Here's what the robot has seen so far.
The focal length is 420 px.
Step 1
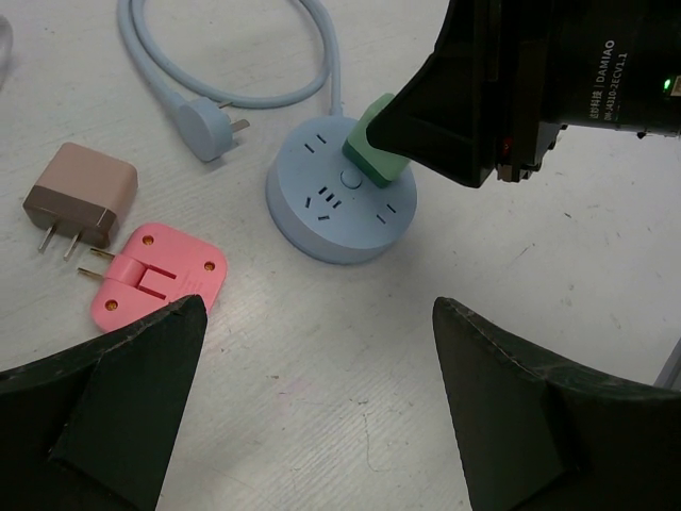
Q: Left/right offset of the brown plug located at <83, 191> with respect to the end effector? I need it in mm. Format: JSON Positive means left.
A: {"left_mm": 125}
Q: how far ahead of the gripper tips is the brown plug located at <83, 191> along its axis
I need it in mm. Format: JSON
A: {"result_mm": 81}
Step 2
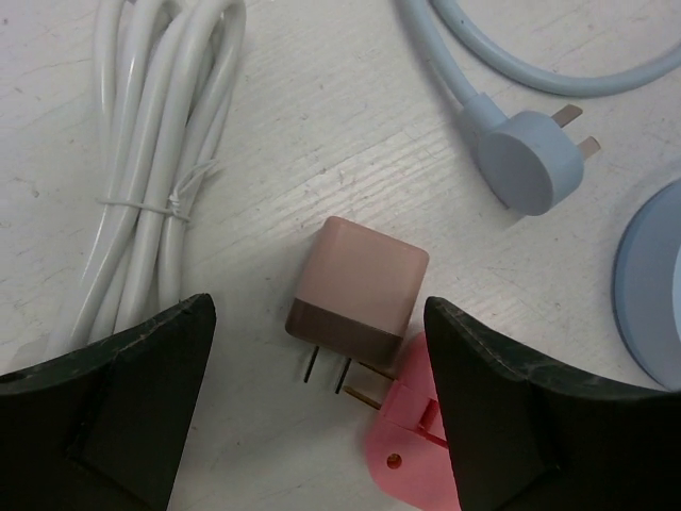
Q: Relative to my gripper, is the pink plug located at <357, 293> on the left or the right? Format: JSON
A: {"result": "right"}
